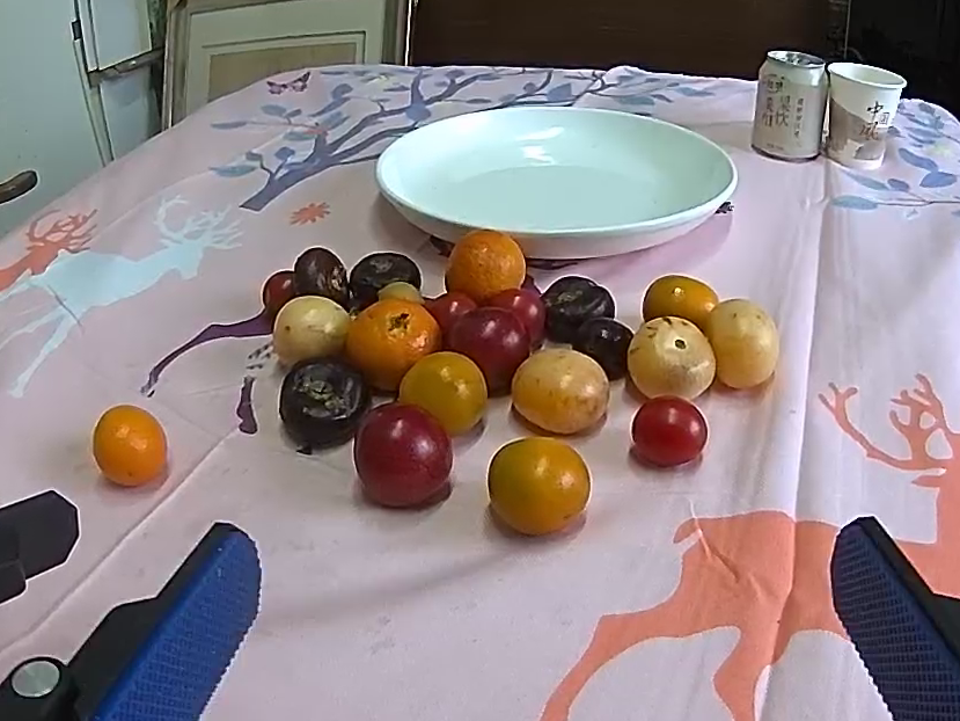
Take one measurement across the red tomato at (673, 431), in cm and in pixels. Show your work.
Physical span ≈ 3.1 cm
Edges: (631, 431), (706, 431)
Span in pixels = 706 - 631 = 75 px
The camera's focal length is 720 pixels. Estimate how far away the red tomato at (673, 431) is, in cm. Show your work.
Depth = focal length × physical span / span in pixels = 720 × 3.1 / 75 = 29.8 cm
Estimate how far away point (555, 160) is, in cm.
57.0
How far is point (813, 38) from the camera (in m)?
1.219
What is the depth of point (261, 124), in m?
0.682
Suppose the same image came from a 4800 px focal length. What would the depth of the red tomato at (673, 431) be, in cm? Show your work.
Depth = focal length × physical span / span in pixels = 4800 × 3.1 / 75 = 198.4 cm
